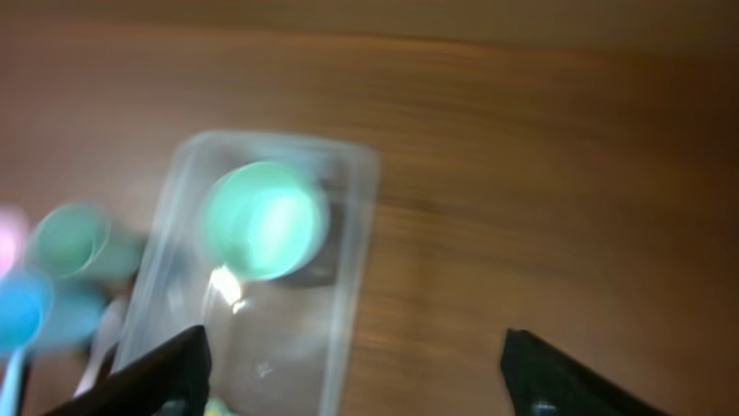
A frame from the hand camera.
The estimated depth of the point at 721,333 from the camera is 0.35 metres.
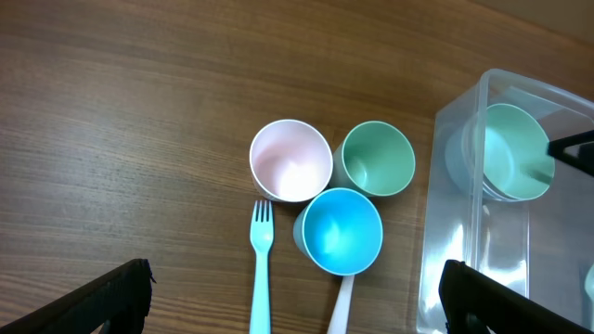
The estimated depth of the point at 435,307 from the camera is 0.36 metres.
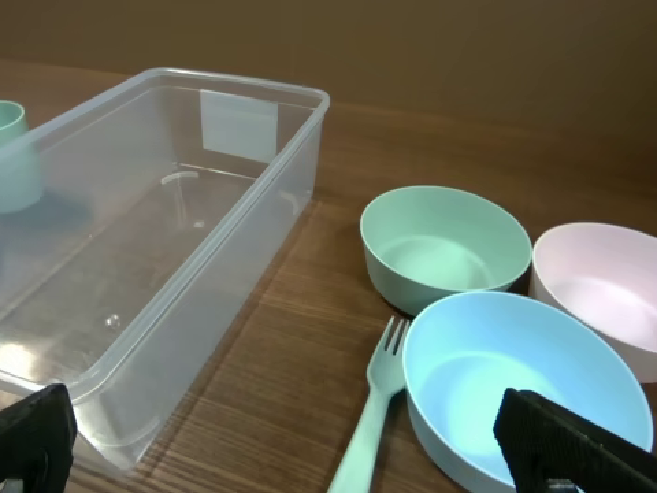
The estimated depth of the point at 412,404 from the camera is 0.22 metres.
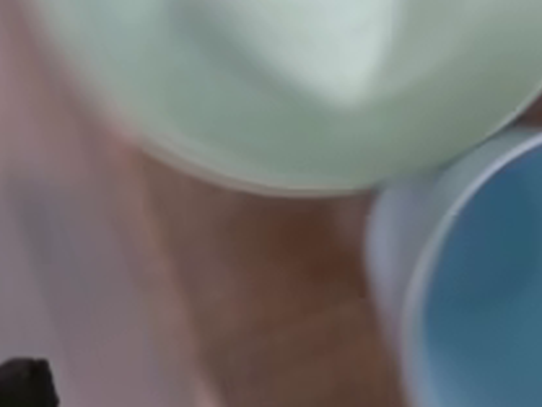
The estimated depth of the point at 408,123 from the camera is 0.19 metres.
